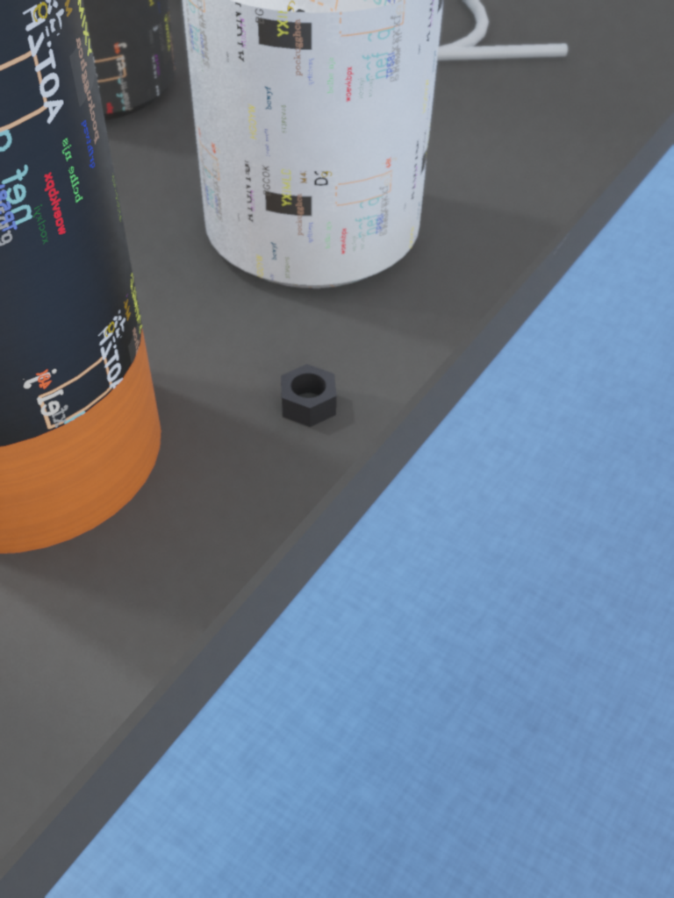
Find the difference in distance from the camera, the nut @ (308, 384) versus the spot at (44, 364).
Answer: 0.077 m
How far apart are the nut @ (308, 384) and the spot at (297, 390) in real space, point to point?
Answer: 0.004 m
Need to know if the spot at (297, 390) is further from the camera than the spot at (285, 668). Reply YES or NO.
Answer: NO
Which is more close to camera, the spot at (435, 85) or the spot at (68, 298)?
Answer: The spot at (68, 298)
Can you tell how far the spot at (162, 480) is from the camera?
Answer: 0.251 m
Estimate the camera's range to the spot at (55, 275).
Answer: 0.184 m
